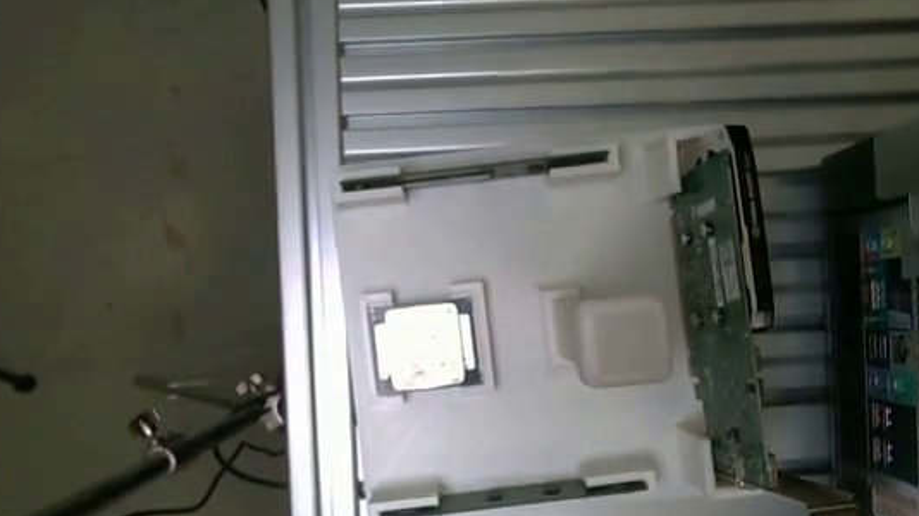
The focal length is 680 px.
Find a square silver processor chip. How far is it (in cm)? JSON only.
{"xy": [425, 353], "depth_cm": 34.8}
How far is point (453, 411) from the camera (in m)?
0.362
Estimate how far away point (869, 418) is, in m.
0.348
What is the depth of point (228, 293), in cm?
124.0
